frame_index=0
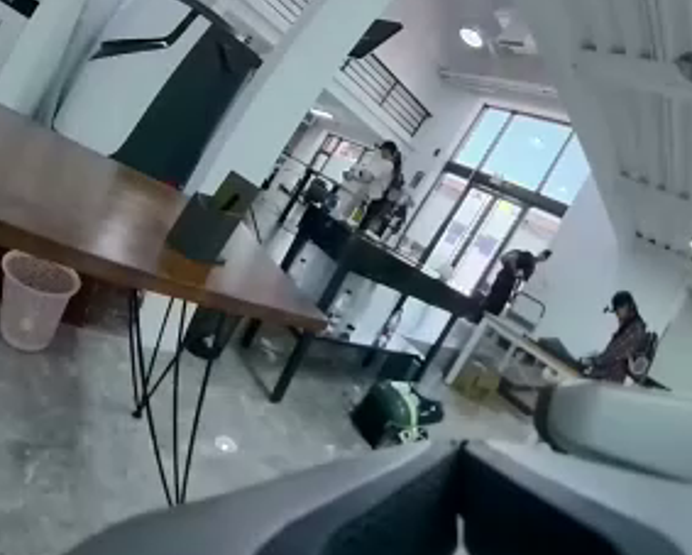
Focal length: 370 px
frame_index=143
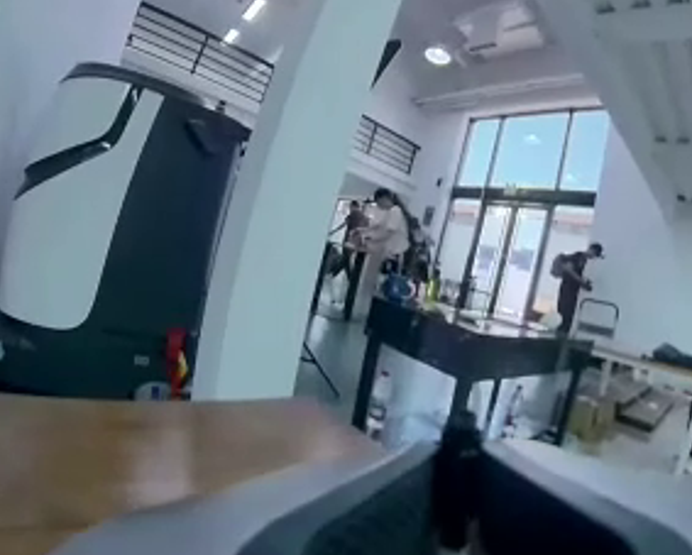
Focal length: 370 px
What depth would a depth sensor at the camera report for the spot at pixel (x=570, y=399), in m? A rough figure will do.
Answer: 1.5
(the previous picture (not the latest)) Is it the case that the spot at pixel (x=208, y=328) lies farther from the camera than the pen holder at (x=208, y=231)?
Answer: yep
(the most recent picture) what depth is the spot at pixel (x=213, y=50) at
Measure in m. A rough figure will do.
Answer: 5.4
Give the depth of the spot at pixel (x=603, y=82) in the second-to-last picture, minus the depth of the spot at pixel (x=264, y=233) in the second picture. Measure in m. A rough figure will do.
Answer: 1.2
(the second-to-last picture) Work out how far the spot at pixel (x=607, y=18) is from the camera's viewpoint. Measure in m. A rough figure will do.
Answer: 1.6
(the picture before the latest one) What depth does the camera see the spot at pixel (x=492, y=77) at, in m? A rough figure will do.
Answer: 6.3
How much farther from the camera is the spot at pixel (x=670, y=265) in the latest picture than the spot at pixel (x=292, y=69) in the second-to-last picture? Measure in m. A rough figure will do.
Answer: 2.3
